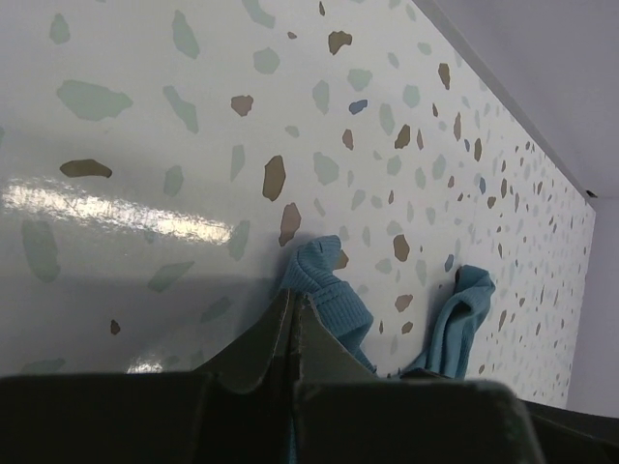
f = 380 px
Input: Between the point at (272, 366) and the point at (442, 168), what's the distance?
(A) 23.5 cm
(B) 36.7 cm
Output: (A)
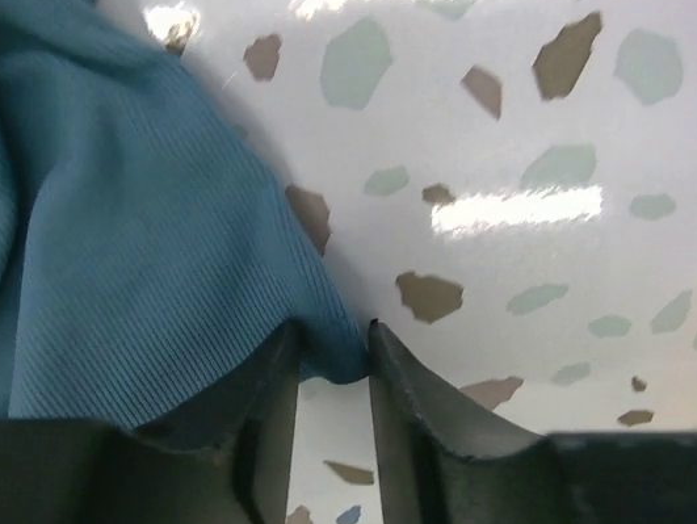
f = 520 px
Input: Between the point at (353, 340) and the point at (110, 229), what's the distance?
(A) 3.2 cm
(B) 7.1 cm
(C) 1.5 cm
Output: (B)
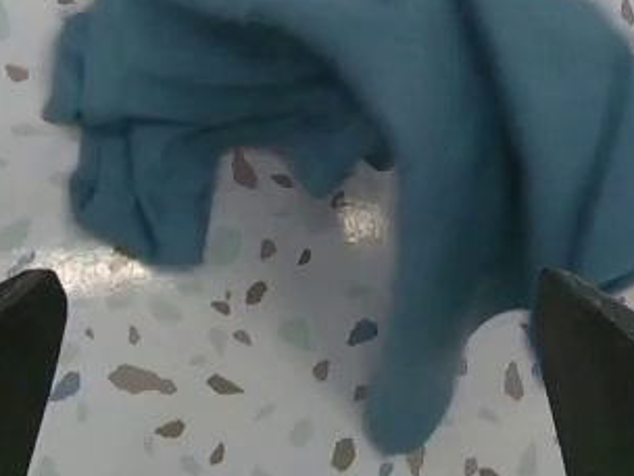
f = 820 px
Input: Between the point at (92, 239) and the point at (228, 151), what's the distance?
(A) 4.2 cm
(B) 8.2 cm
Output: (B)
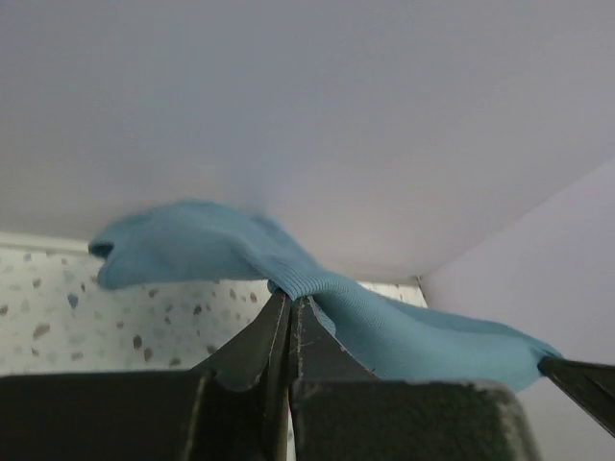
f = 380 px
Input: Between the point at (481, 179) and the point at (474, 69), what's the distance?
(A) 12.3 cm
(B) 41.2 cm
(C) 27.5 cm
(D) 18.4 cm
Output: (C)
